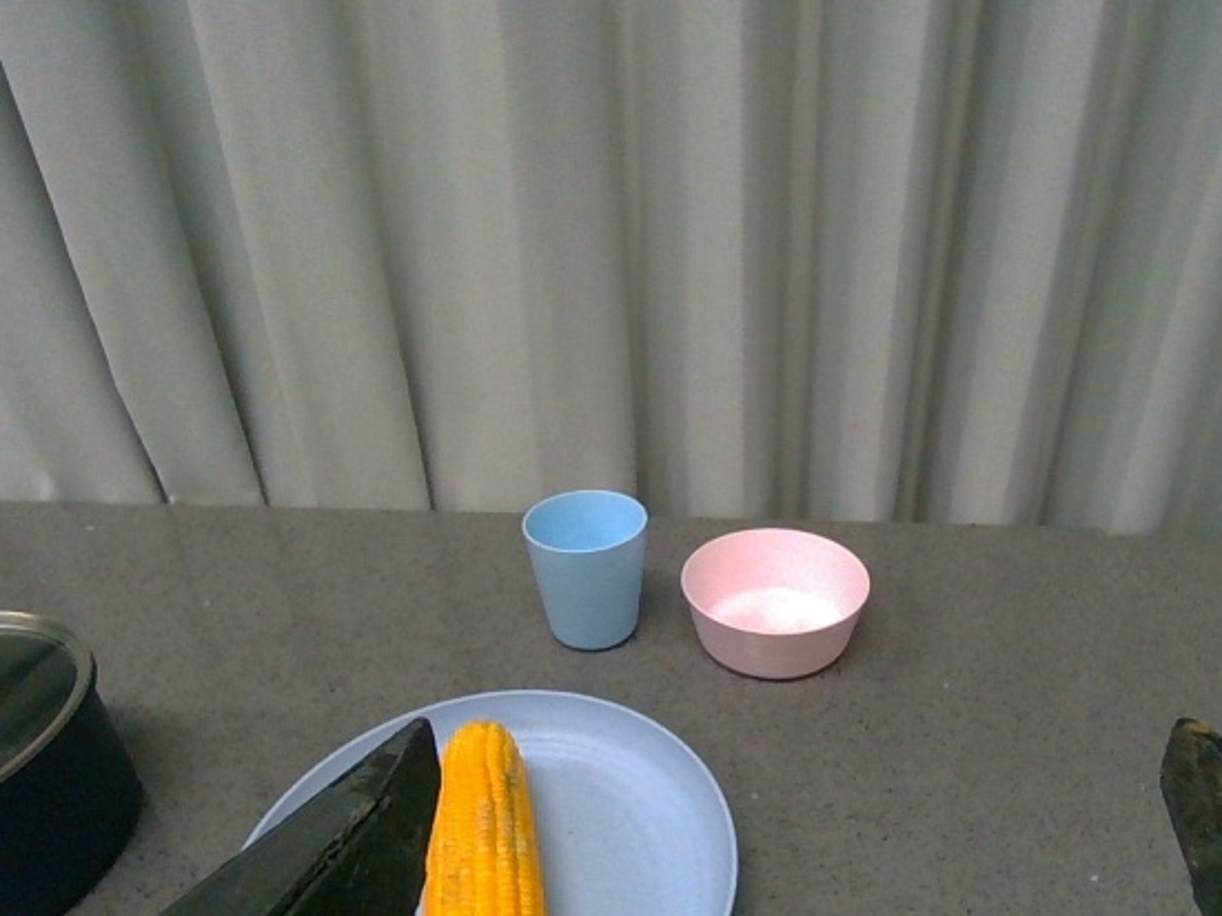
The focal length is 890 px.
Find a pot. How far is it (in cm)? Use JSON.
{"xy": [72, 797], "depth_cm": 39.2}
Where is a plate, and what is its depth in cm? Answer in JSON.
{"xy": [633, 810], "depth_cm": 44.3}
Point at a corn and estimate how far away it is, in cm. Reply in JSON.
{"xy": [484, 908], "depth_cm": 34.3}
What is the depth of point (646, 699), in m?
0.53
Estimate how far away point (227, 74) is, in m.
0.55
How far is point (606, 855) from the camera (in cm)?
41.9
